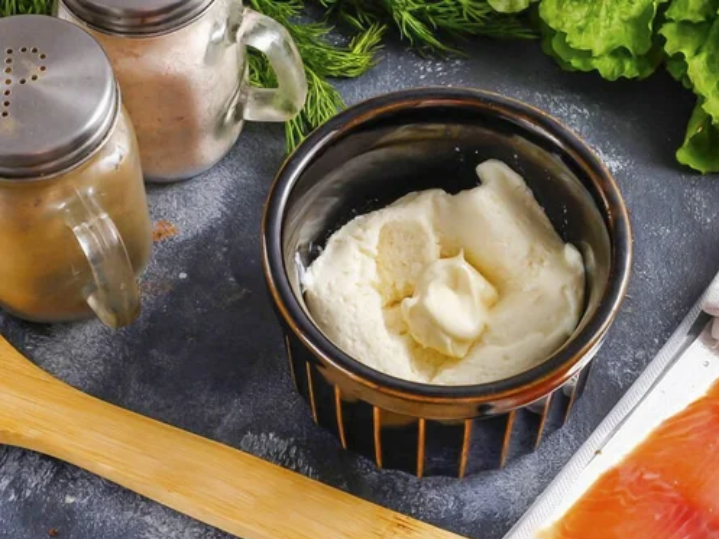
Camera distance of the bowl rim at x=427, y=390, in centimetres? approximately 42.8 centimetres
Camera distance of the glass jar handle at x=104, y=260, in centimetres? approximately 45.1 centimetres
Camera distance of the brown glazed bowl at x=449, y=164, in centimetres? approximately 49.1 centimetres
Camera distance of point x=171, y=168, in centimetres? approximately 51.3 centimetres
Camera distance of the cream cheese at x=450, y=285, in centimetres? approximately 46.3 centimetres
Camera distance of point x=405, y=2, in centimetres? approximately 54.0 centimetres
